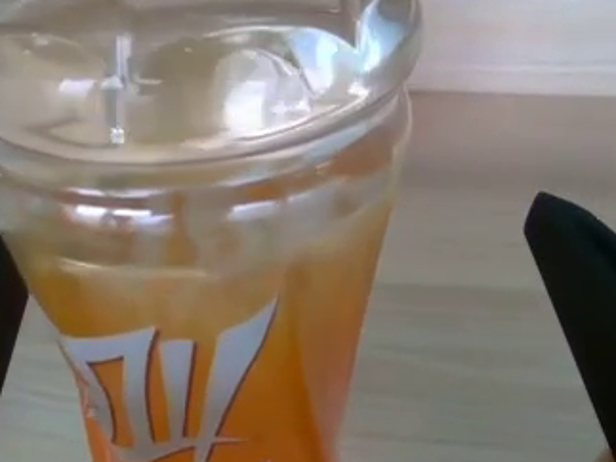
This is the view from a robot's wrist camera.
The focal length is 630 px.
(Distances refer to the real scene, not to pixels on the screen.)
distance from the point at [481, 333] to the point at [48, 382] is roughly 19 cm
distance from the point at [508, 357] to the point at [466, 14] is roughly 26 cm
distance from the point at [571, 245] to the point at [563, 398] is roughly 16 cm
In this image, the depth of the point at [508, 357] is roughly 27 cm.
